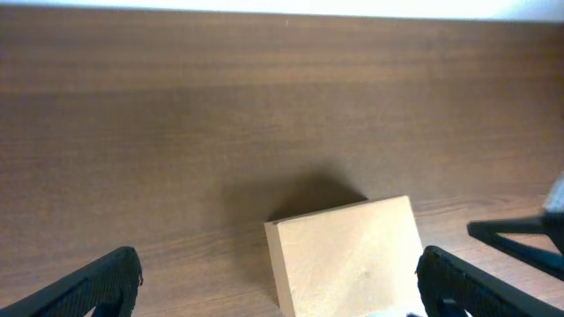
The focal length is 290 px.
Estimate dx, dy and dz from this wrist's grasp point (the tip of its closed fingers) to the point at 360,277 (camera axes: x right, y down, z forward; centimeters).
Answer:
(10.2, 12.0, 27.4)

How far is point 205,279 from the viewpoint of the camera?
419 millimetres

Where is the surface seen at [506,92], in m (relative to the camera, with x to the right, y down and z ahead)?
(0.508, -0.153, 0.644)

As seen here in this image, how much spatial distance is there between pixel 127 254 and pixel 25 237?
42.3cm

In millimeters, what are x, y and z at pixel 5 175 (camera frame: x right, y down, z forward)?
(-382, 23, 390)

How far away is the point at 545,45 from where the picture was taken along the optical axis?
71.0 centimetres

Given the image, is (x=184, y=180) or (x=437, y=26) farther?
(x=437, y=26)

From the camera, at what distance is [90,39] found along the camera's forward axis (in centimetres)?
45.7

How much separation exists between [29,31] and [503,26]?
3.186 feet

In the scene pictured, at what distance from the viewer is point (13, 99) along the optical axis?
1.353ft

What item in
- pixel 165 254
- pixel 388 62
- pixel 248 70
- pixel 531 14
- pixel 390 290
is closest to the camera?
pixel 390 290

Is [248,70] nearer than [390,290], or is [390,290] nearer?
[390,290]

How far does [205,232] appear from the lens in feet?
1.422

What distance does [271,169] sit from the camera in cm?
47.9

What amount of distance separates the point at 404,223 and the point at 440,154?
0.782 feet

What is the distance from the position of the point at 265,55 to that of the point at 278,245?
33.9cm

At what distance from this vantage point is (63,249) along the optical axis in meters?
0.387

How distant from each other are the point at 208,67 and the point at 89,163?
239mm

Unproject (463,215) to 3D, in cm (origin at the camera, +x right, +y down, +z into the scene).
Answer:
(34.6, 10.8, 54.6)

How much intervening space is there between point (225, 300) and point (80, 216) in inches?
9.40

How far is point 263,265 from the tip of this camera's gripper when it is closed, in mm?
372

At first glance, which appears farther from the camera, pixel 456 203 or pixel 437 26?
pixel 437 26

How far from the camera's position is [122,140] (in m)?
0.435

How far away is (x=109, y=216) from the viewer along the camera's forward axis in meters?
0.408

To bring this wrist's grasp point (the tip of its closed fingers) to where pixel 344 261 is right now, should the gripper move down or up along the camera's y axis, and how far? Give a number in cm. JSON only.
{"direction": "down", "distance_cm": 9.9}

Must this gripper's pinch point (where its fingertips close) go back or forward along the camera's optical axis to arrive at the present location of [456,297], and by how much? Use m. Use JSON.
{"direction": "back", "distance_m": 0.019}

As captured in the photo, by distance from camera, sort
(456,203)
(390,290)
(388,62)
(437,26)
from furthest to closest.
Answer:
(437,26), (388,62), (456,203), (390,290)
